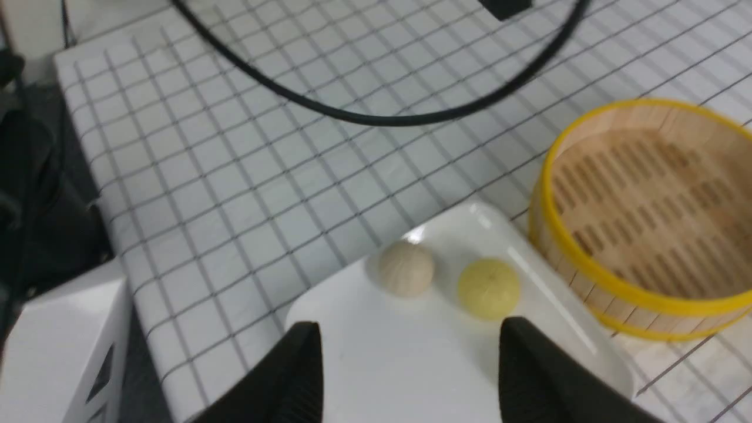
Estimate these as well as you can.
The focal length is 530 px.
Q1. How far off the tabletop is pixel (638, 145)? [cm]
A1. It's 2.6 cm up.

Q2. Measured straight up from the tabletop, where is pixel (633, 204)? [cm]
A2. Its height is 2.5 cm.

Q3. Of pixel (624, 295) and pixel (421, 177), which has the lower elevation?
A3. Pixel (421, 177) is lower.

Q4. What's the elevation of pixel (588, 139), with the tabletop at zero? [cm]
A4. Its height is 3.3 cm.

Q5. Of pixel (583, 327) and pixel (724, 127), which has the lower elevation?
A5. Pixel (583, 327) is lower.

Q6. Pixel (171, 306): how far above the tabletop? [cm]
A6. Its height is 0.0 cm.

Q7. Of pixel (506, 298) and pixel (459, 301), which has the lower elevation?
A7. Pixel (459, 301) is lower.

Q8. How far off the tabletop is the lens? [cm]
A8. It's 46.5 cm up.

